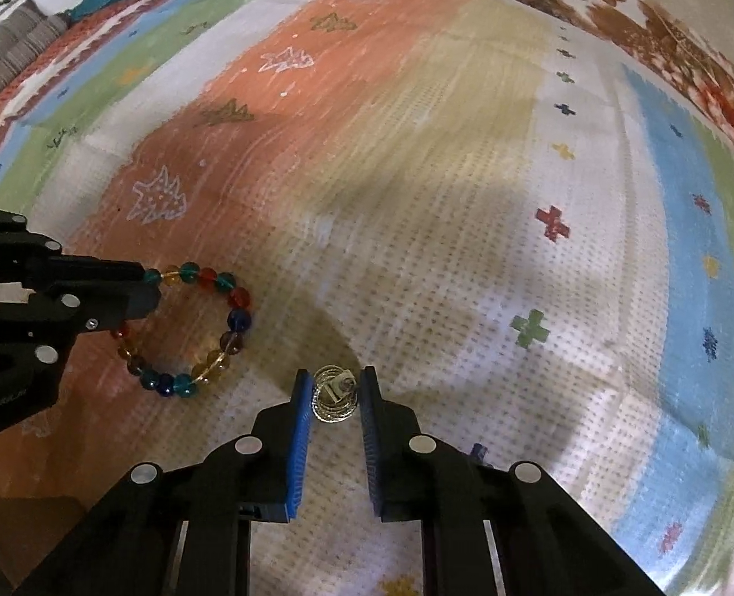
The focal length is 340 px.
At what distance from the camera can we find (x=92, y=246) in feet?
0.463

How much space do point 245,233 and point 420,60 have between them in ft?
0.566

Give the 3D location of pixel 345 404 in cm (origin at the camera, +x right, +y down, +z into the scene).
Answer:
(-0.7, 3.8, 11.9)

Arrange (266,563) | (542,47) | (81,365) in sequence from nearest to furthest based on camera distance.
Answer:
(266,563) → (81,365) → (542,47)

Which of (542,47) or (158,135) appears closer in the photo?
(158,135)

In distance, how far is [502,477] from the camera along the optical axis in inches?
2.80

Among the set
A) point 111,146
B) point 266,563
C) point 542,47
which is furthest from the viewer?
point 542,47

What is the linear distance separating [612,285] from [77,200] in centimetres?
30.2

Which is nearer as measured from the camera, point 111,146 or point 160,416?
point 160,416

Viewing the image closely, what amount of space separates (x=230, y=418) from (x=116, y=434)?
59mm

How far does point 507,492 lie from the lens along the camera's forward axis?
0.216ft

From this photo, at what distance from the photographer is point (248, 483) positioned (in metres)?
0.066

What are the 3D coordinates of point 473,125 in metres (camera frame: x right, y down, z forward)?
(0.061, -0.097, 0.169)

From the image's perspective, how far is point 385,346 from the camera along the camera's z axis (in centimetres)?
12.6

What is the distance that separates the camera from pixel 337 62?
7.53 inches

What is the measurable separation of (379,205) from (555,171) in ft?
0.342

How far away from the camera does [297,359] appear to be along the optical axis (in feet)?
0.411

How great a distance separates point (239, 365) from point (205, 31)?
0.995 feet

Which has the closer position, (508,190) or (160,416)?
(160,416)

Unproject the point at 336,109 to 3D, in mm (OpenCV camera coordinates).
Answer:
(-15, -107, 173)

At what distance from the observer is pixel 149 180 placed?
15.6cm

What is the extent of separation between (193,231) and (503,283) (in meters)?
0.141

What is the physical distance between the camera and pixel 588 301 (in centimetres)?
13.2
